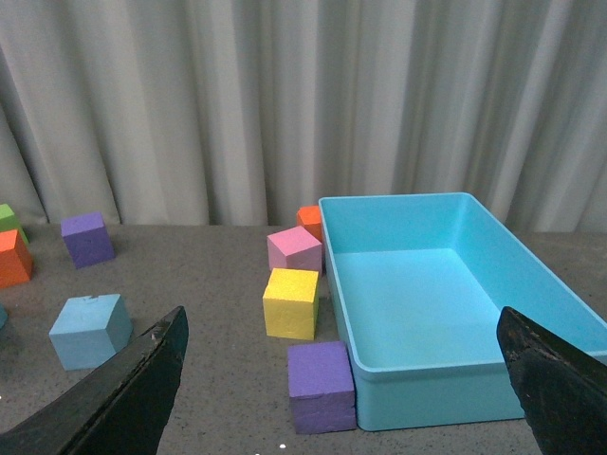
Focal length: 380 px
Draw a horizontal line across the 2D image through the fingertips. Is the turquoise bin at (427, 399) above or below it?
Below.
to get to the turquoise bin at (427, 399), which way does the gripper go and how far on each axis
10.1 cm right / 22.6 cm down / 13.9 cm forward.
